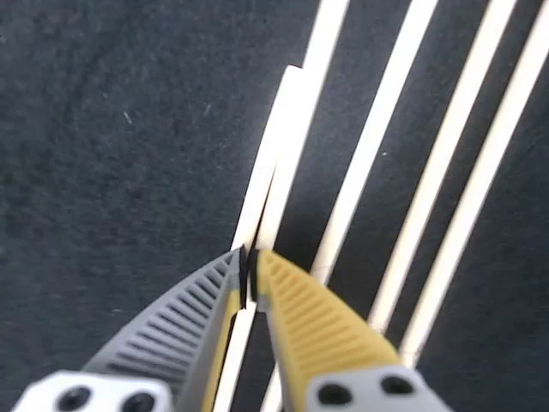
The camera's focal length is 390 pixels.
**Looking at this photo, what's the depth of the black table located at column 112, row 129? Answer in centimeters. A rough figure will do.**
11 cm

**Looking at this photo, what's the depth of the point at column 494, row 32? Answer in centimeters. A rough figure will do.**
10 cm

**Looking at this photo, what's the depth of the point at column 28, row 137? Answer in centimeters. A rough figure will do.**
11 cm

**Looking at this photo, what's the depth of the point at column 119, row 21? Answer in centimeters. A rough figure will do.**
10 cm

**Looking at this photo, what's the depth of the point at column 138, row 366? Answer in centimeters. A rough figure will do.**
8 cm

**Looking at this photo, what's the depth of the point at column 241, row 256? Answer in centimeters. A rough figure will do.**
12 cm

